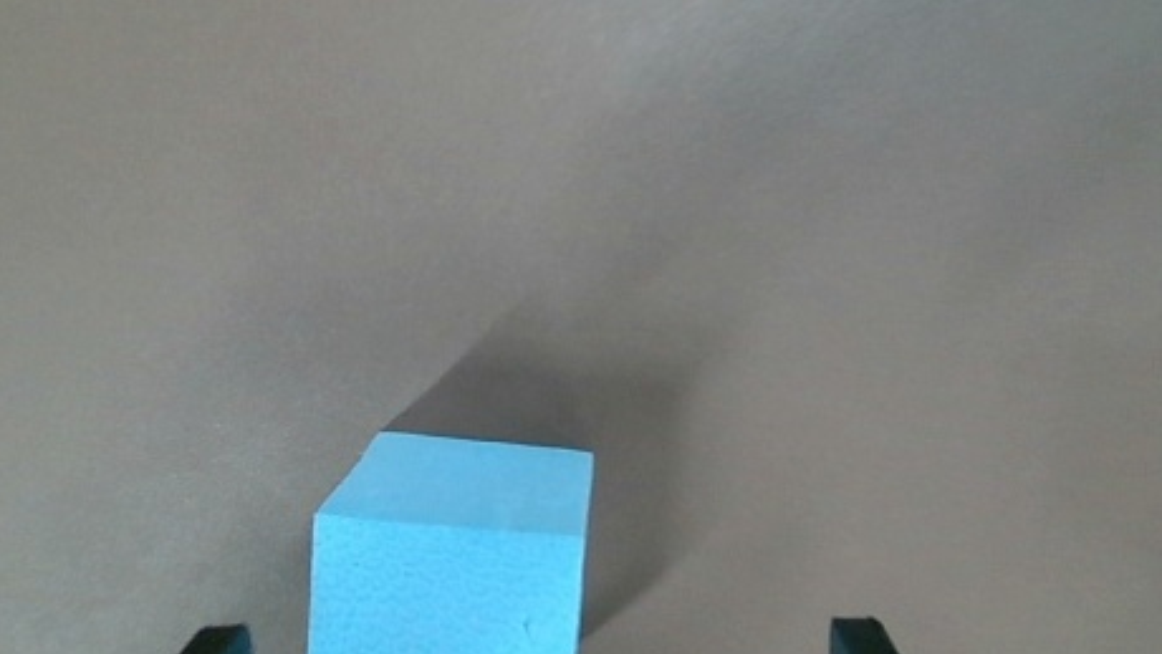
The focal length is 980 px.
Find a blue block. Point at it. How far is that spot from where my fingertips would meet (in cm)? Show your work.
Where the fingertips would meet: pixel (542, 640), depth ≈ 16.4 cm
Blue block: pixel (445, 571), depth ≈ 21.3 cm
Ahead = object depth − fingertip depth = 21.3 − 16.4 = 4.9 cm
Right of the fingertips ≈ -2.4 cm
Down from the fingertips ≈ 0.3 cm
Total distance = √(ahead² + right² + down²) = √(4.9² + (-2.4)² + 0.3²) = 5.5 cm
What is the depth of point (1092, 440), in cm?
26.7
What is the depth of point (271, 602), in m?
0.276
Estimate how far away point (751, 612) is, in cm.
27.5
